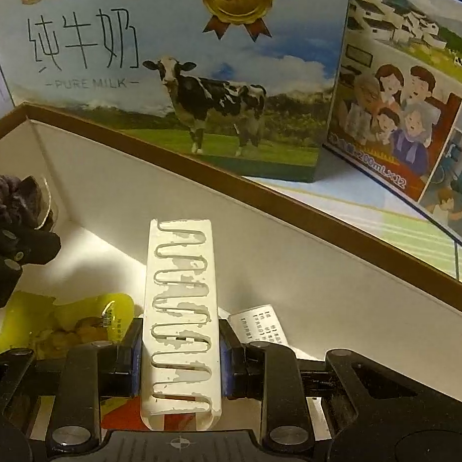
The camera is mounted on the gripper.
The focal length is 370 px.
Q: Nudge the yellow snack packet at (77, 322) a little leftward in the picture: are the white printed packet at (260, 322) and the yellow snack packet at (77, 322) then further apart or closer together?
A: further apart
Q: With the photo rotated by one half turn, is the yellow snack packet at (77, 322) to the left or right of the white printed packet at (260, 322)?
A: right
